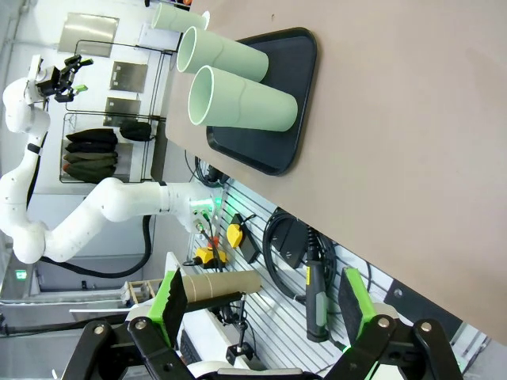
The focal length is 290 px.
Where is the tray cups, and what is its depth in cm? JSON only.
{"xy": [238, 98], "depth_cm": 37.9}
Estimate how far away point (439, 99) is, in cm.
26.0
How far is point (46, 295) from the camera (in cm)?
324.2
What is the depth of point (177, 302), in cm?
12.8
